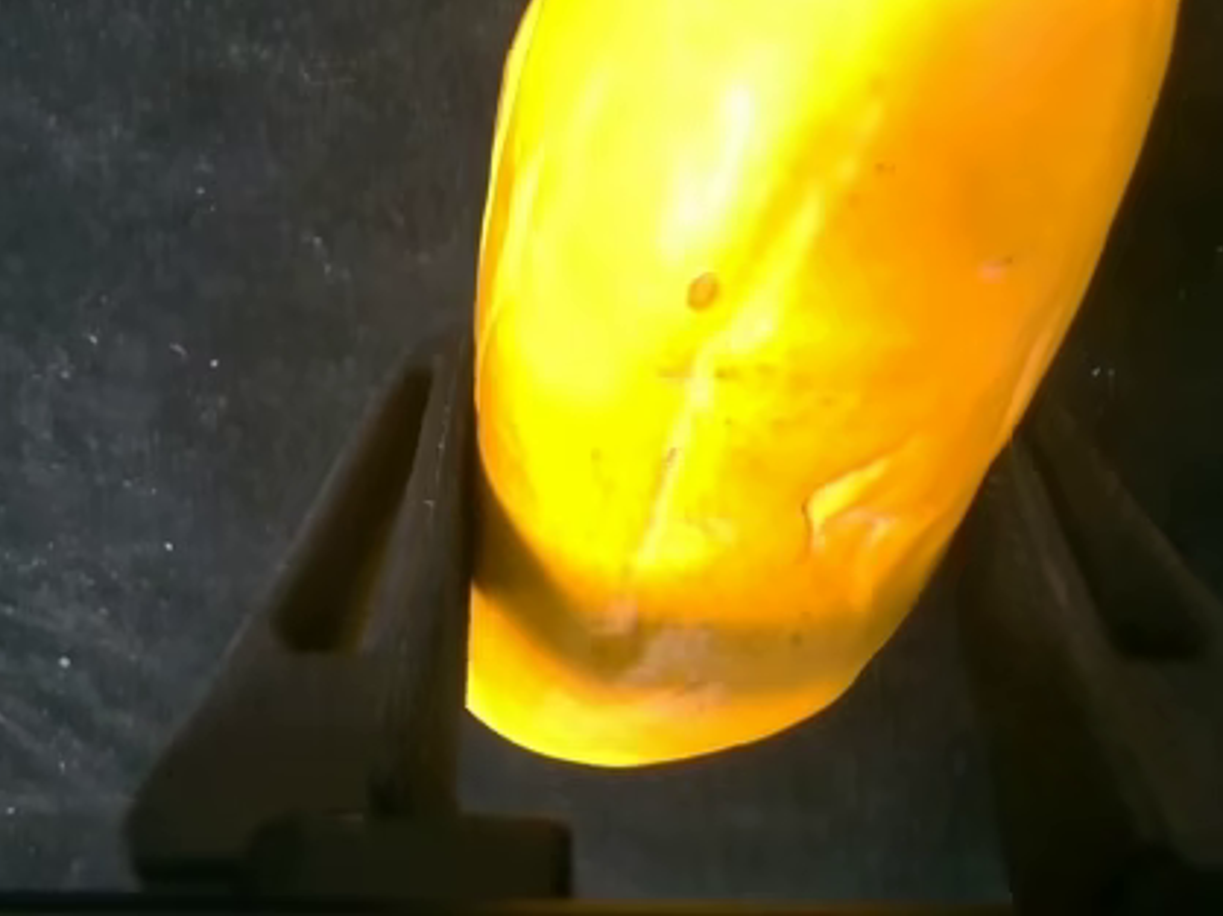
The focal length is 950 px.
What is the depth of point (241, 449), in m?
0.143
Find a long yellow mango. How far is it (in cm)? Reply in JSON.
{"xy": [844, 51], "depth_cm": 7.6}
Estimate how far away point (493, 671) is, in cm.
12.4
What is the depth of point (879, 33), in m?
0.076
